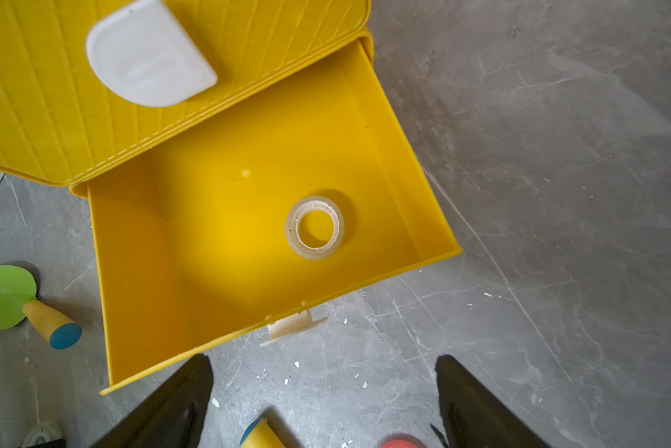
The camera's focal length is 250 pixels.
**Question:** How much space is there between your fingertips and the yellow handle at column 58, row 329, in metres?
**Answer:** 0.315 metres

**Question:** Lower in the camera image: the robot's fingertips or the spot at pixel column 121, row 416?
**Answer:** The spot at pixel column 121, row 416

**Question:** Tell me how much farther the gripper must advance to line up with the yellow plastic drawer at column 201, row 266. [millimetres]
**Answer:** 97 millimetres

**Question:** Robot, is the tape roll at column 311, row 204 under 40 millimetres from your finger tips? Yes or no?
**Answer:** No

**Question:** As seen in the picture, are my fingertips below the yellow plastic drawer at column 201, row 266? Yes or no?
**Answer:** Yes

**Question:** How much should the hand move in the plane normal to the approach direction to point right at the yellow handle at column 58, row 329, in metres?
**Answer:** 0.266 metres to the left; 0.118 metres down

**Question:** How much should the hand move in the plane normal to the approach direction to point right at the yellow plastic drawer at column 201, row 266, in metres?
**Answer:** 0.091 metres to the left; 0.027 metres down

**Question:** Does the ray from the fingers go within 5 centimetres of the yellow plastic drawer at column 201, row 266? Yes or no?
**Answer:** No

